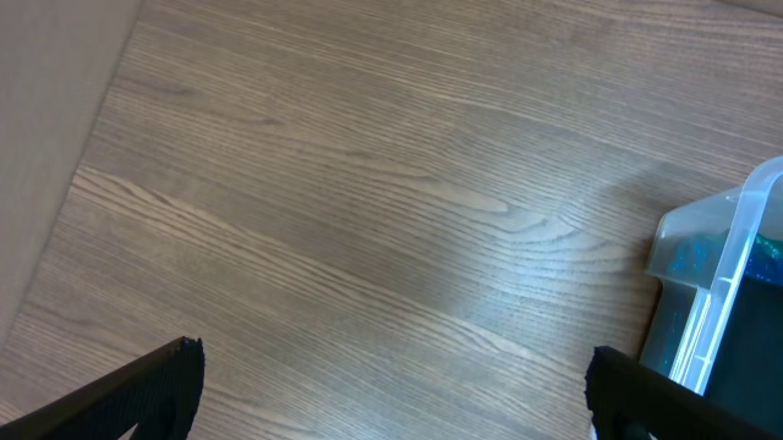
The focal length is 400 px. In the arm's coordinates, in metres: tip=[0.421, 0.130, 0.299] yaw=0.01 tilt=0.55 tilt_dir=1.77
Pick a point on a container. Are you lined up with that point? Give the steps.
Container: pixel (707, 231)
Where the gripper would land: (426, 282)
Error right in the picture ≈ 0.205 m
Error up in the picture ≈ 0.046 m
Picture right, in the arm's axes = (cos(yaw), sin(yaw)) = (cos(0.01), sin(0.01)) = (1.000, 0.010)
Picture up, in the arm's axes = (-sin(yaw), cos(yaw)) = (-0.010, 1.000)
Move = error right × picture right + error up × picture up = 0.205 × (1.000, 0.010) + 0.046 × (-0.010, 1.000) = (0.205, 0.048) m
Goal = tip + move = (0.421, 0.130) + (0.205, 0.048) = (0.626, 0.178) m
Length of the move = √(0.205² + 0.048²) = 0.211 m
Lined up (within 0.02 m)? 0.211 ≥ 0.02, so no
